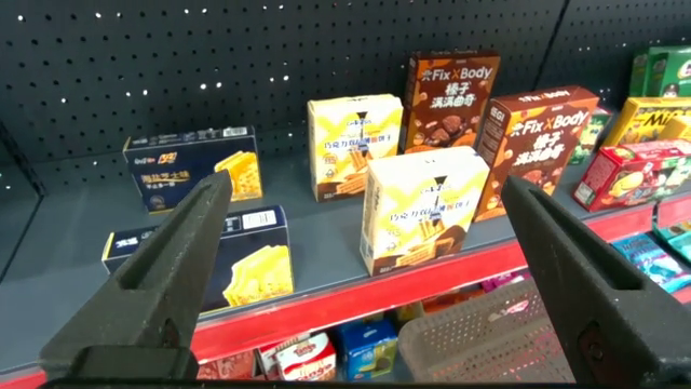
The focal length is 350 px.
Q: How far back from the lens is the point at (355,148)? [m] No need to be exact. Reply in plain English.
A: The z-distance from the camera to the point at (355,148) is 0.53 m.
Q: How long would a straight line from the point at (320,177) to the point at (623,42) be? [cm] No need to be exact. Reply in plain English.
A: The 3D distance between the point at (320,177) and the point at (623,42) comes to 75 cm.
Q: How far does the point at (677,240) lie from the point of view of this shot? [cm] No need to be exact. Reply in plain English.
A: Seen from the camera, the point at (677,240) lies at a depth of 103 cm.
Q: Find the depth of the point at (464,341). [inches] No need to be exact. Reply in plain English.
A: The depth of the point at (464,341) is 21 in.
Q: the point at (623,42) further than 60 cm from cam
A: yep
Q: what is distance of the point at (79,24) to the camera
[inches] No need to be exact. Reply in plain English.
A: In this image, the depth of the point at (79,24) is roughly 17 in.
